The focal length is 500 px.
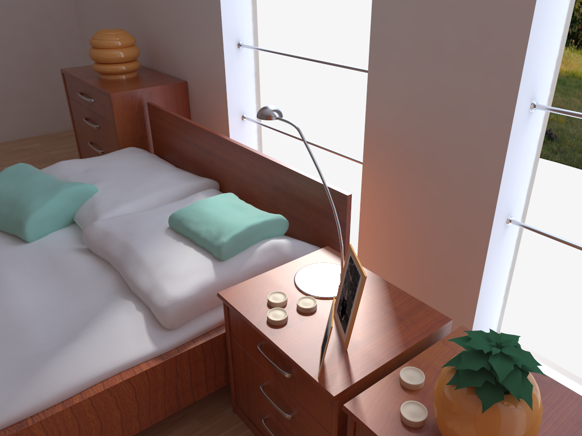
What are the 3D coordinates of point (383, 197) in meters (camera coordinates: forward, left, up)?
(1.73, -0.32, 0.07)

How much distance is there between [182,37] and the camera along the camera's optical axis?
2.53m

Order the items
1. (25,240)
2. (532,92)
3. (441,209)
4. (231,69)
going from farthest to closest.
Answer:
(231,69) → (25,240) → (441,209) → (532,92)

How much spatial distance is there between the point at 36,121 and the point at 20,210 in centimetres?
236

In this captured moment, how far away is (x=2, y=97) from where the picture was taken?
3.62 metres

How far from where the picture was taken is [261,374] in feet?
4.12

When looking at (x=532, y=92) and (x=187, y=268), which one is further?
(x=187, y=268)

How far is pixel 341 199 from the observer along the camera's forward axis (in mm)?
1508

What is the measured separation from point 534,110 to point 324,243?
2.36ft

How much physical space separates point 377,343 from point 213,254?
0.58m

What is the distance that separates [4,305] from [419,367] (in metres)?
1.14

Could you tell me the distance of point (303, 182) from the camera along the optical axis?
5.37 ft

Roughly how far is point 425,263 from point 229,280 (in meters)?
0.66

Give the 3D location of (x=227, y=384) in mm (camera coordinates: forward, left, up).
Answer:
(1451, 182, -479)

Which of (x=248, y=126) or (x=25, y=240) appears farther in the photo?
(x=248, y=126)

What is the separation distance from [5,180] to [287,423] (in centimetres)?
146

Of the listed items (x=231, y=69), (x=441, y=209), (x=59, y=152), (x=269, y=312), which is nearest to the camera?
(x=269, y=312)

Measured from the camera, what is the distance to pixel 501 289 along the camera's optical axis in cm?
161

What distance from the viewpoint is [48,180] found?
6.40ft

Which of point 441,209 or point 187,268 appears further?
point 441,209

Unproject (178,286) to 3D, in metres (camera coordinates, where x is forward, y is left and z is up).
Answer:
(1.37, 0.31, -0.19)

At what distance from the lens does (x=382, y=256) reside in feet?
5.96

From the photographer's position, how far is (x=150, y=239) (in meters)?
1.60
